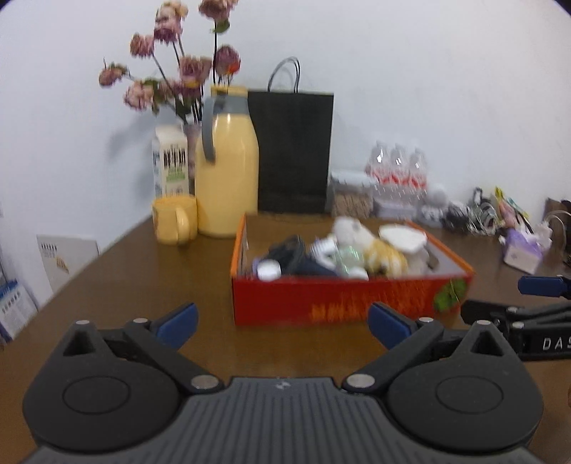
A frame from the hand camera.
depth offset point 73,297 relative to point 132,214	-50.4 centimetres
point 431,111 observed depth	67.1 centimetres
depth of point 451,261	35.9 centimetres
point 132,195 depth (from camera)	78.3 centimetres
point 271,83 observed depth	65.6 centimetres
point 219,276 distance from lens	40.8 centimetres
